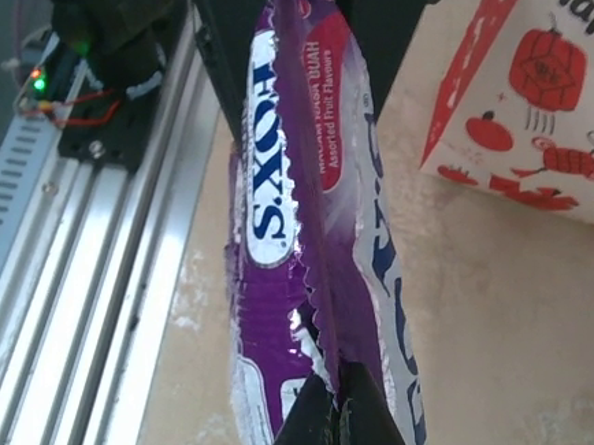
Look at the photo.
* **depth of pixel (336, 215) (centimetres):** 10.8
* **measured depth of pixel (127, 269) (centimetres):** 44.9
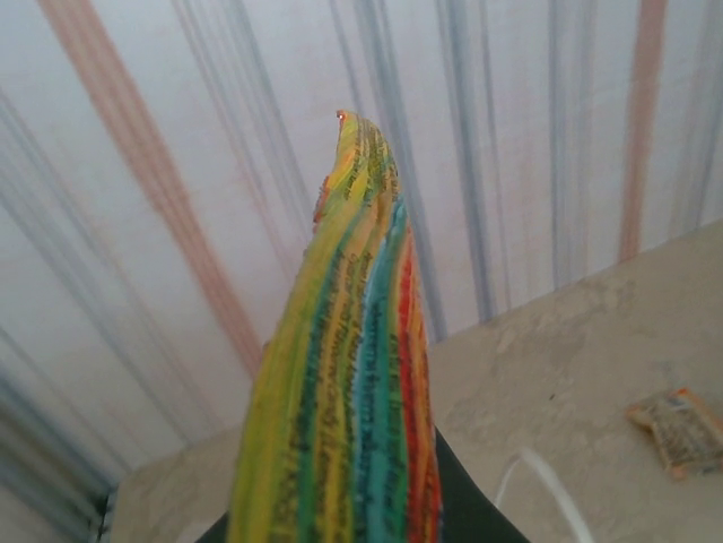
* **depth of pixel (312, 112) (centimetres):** 47.6
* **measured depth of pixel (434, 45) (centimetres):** 48.0
